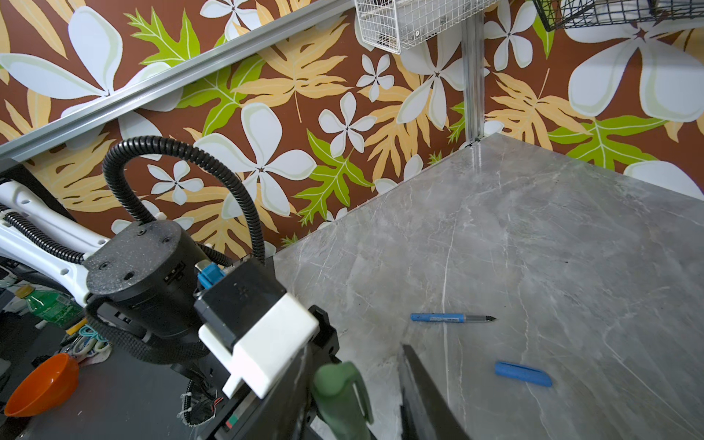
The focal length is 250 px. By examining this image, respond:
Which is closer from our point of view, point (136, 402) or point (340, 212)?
point (136, 402)

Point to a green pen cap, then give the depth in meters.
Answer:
[337,392], 0.086 meters

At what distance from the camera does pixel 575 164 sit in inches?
20.49

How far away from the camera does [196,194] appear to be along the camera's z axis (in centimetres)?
56.4

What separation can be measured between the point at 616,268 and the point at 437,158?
0.499 m

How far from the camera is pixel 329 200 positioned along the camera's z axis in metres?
0.706

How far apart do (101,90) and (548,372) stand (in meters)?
0.787

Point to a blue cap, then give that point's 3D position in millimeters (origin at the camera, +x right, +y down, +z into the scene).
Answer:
(523,374), at (209, 178, 301)

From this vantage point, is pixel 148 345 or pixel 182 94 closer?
pixel 148 345

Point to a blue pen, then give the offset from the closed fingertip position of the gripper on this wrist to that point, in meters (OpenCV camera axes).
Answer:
(451, 317), offset (0.154, 0.091, 0.284)

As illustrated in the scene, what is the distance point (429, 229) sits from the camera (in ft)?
1.743

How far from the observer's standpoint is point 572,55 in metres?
0.457

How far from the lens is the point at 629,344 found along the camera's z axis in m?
0.295

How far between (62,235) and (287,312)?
0.290 metres

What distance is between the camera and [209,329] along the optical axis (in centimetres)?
12.1

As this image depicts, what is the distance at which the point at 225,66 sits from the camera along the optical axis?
0.474 meters

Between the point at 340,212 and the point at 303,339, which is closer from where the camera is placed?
the point at 303,339

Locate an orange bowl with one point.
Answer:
(41, 384)

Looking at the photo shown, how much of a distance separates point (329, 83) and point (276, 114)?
0.138 m

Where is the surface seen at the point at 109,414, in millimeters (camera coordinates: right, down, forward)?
(-464, 349, 471)

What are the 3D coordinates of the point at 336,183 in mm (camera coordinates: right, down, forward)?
(-42, -92, 688)
